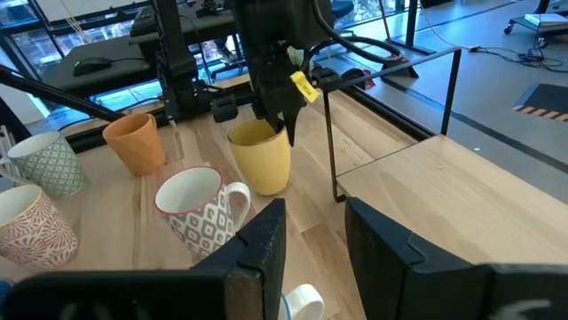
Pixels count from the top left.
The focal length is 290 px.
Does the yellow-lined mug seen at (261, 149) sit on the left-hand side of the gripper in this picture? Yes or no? Yes.
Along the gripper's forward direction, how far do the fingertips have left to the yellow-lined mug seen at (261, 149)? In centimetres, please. 28 cm.
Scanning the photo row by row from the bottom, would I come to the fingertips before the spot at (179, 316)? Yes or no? No.
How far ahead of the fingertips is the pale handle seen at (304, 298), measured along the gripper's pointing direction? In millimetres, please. 83 mm.
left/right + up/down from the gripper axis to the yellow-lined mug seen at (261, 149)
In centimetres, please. Left: 5 cm / down: 7 cm.
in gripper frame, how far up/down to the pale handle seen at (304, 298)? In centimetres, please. Down: 13 cm.
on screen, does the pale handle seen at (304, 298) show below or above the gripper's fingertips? Below.
